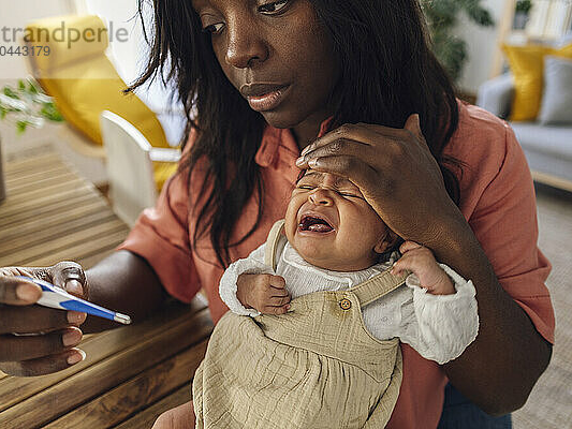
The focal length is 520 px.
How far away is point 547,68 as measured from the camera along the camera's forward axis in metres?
3.64

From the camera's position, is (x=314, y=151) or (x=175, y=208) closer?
(x=314, y=151)

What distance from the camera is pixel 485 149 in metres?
0.93

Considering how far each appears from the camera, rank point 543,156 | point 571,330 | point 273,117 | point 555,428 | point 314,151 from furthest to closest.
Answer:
point 543,156, point 571,330, point 555,428, point 273,117, point 314,151

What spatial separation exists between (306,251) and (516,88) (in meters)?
3.55

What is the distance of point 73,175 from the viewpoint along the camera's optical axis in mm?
1750

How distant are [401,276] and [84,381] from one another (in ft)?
1.88

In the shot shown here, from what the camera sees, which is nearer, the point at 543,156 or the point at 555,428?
the point at 555,428

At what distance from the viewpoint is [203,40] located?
3.07 ft

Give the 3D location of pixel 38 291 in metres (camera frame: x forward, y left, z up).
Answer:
(0.64, 0.30, -0.09)

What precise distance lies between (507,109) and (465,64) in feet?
7.82

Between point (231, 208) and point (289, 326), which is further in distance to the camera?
point (231, 208)

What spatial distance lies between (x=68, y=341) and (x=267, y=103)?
461 mm

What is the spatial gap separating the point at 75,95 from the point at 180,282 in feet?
7.79

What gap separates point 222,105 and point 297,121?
247 millimetres

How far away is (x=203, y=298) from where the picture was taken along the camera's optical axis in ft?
3.87

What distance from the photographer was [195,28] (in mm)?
901

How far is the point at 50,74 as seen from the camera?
9.94 feet

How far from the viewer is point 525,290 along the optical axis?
0.88m

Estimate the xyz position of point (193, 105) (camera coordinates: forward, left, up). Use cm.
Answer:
(108, 19, 23)

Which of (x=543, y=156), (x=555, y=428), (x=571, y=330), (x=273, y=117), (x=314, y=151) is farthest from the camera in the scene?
(x=543, y=156)

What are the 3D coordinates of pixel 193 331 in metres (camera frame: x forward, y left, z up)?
(1.04, 0.18, -0.24)

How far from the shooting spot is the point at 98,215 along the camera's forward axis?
146 centimetres
